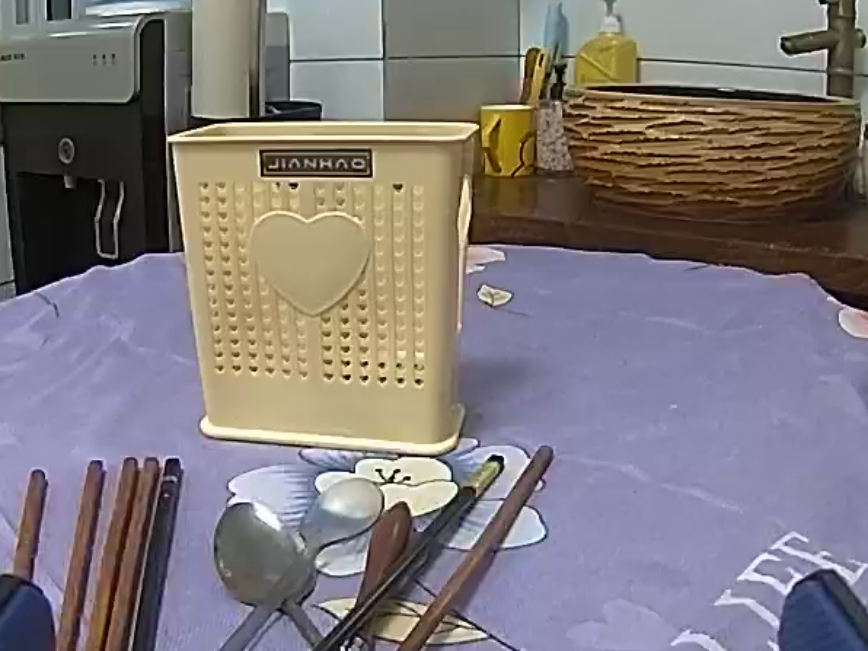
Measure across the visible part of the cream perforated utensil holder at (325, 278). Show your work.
Real size ≈ 13.6 cm
Opposite edges: (188, 287), (460, 287)
Size in the image = 460 - 188 = 272 px
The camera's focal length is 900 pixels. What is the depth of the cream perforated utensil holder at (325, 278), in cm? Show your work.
Depth = focal length × real size / size in the image = 900 × 13.6 / 272 = 45.0 cm
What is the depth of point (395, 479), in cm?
41.7
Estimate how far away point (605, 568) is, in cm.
33.3
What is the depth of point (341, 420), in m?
0.448
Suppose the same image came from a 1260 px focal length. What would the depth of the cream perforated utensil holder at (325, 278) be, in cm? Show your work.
Depth = focal length × real size / size in the image = 1260 × 13.6 / 272 = 63.0 cm
